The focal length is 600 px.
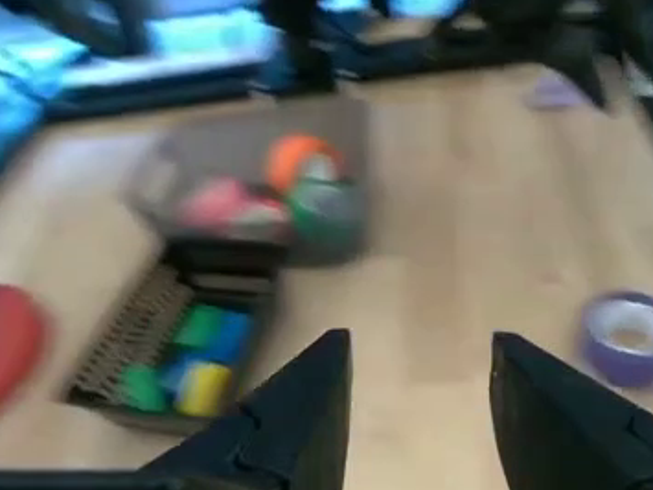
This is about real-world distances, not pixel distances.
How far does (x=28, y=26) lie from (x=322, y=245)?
3408 millimetres

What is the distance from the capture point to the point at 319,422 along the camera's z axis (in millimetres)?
71

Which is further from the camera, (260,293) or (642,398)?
(260,293)

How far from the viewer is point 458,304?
0.444 metres

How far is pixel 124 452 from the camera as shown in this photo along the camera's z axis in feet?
1.348

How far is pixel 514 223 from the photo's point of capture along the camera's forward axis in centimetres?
49.8

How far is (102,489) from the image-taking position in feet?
0.117

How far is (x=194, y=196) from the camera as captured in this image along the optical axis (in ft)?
1.806

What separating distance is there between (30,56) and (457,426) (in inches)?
143.60

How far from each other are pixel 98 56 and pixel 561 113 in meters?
2.624

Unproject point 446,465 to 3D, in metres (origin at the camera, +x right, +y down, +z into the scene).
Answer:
(0.073, 0.133, 0.354)

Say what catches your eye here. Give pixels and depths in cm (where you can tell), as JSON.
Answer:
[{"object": "clear box", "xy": [267, 212]}, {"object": "purple tape roll", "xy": [633, 338], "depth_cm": 37.9}]

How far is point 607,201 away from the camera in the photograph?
0.494 meters

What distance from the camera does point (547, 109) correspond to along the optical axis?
0.615 m

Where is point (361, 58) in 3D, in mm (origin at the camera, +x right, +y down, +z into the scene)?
(44, -232, 740)

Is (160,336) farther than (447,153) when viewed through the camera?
No

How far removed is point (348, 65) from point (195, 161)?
0.849 feet

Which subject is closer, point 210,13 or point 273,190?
point 273,190
